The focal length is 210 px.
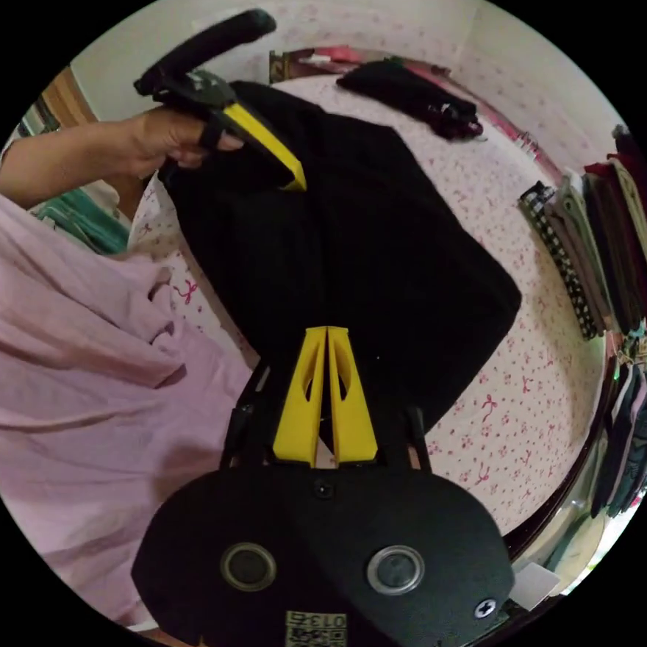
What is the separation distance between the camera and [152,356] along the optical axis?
0.143 metres

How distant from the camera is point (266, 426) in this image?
6.5 cm

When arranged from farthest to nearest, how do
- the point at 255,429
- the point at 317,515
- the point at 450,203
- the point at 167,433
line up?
1. the point at 450,203
2. the point at 167,433
3. the point at 255,429
4. the point at 317,515

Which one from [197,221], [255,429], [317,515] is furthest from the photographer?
[197,221]

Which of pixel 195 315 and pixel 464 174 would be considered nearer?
pixel 195 315

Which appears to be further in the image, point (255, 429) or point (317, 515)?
point (255, 429)

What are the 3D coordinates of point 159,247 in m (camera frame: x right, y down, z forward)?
(-0.189, -0.090, 0.186)

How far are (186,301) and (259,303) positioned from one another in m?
0.083

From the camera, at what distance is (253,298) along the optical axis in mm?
159

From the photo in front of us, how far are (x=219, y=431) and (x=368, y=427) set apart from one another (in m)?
0.151

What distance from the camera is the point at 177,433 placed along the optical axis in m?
0.138

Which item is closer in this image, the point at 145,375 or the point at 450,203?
the point at 145,375

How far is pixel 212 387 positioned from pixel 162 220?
217 millimetres

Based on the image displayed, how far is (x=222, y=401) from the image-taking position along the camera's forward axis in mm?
158

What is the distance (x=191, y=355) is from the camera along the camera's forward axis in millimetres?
157

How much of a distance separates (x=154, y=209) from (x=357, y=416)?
33.2 cm

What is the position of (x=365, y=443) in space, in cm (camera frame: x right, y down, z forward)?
(1.4, 4.0, 6.1)

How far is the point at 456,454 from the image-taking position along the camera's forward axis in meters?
0.158

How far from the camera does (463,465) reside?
0.508ft

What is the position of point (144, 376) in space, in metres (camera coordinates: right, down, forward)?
(-0.158, 0.045, 0.137)

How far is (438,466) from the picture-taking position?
15.4cm

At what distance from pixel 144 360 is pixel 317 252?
181mm

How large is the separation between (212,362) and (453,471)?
0.260 metres
